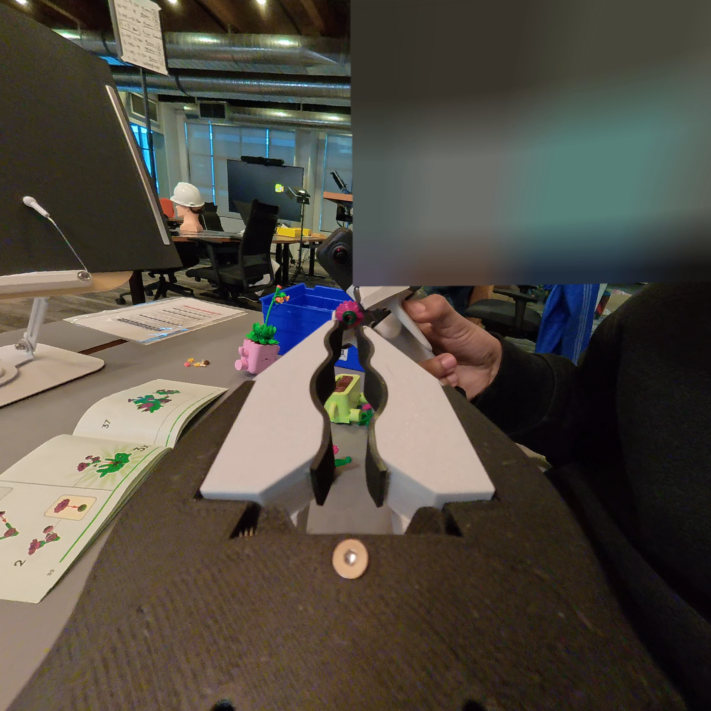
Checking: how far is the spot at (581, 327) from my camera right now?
164.2 centimetres
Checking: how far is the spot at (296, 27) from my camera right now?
413.4 centimetres
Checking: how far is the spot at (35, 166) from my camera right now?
33.7 centimetres
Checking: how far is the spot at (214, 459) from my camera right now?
7.1 centimetres
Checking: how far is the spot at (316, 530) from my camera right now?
24.8 centimetres
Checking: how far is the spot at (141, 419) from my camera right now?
31.9 centimetres
